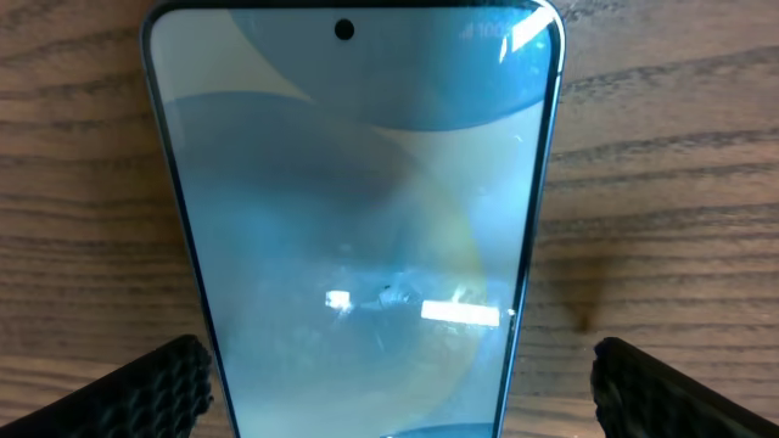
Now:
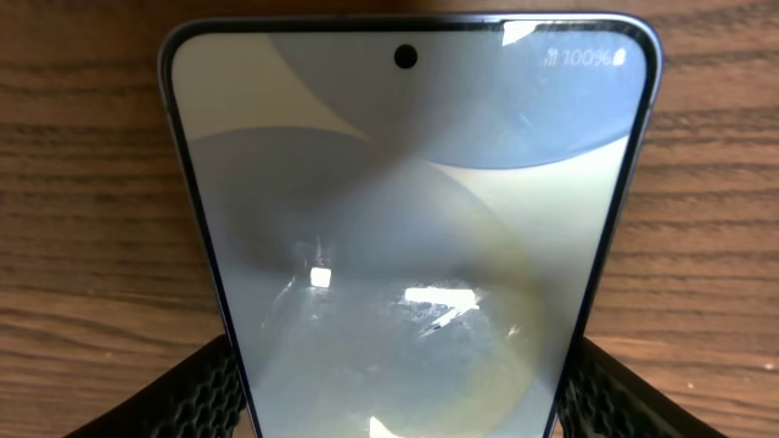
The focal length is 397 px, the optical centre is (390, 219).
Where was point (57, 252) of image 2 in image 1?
[99, 330]
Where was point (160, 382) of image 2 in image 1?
on the gripper
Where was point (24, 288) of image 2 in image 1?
[73, 358]
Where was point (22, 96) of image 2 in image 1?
[82, 223]
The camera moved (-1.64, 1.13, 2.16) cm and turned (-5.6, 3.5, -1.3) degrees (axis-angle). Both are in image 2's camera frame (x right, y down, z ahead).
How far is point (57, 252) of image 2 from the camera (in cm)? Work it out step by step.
Match in image 1: (99, 330)
Lens distortion: small
Without the rotation = (99, 330) rotated by (5.6, -3.5, 1.3) degrees = (65, 286)
Parallax in y = 286 - 252 = 34 px
Pixels from centre = 286 - 219 = 67 px
Depth = (focal length * move down - pixels from centre * move ahead) / parallax = (397 * 1.13 - 67 * 2.16) / 34 = (448.61 - 144.72) / 34 = 303.89 / 34 = 8.9 cm
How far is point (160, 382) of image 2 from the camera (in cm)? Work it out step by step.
Match in image 1: it moves with the camera, so can't triangulate
Depth ~ 6.6 cm
